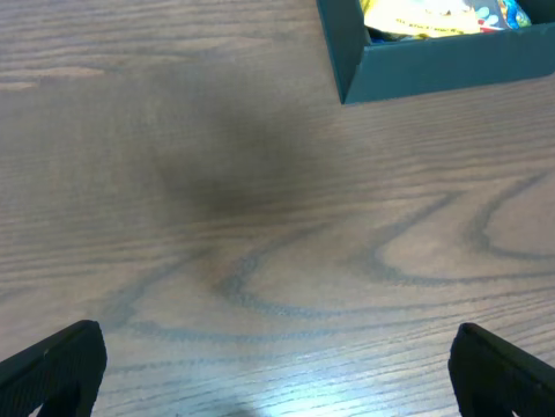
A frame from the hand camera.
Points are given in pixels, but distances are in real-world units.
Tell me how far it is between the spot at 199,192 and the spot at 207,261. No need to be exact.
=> About 58 mm
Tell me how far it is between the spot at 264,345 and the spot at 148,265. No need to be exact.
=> About 110 mm
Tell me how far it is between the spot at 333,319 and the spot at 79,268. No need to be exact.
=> About 204 mm
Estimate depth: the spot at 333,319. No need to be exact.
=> About 291 mm
